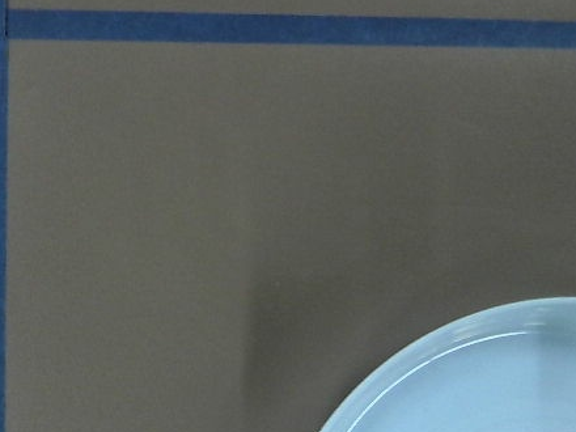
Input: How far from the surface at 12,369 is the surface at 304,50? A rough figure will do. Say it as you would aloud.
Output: Fourteen centimetres.
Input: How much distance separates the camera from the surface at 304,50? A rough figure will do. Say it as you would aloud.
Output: Twenty-one centimetres.
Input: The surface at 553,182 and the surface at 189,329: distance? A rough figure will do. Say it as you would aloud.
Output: Fourteen centimetres.
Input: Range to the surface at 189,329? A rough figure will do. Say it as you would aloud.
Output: Twenty centimetres.
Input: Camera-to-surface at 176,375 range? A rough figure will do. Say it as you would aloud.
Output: Twenty centimetres.
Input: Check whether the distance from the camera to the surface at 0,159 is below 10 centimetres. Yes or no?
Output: No.
